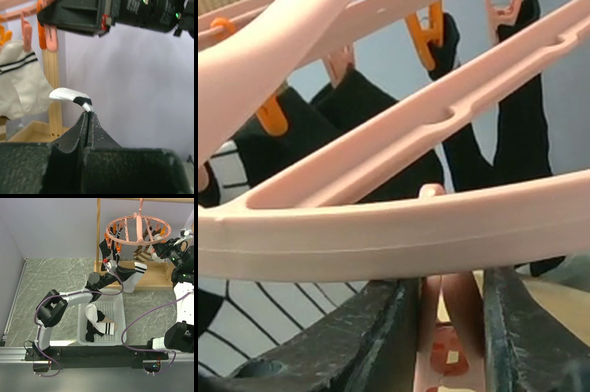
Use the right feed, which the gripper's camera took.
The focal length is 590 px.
Operator: How far does the camera sit from the pink clip seen at (x=461, y=348)? Reply in plain English.
Robot: 13.9 centimetres or so.
Operator: checking depth order, the surface at (x=228, y=75) or the surface at (x=324, y=271) nearer the camera? Reply in plain English.
Robot: Pretty sure it's the surface at (x=324, y=271).
Operator: Say the depth of the surface at (x=216, y=122). Reply in plain English.
Robot: Close to 17.2 centimetres.
Operator: Which is further off, the surface at (x=259, y=73) or the surface at (x=490, y=214)? Reply in plain English.
Robot: That's the surface at (x=259, y=73).
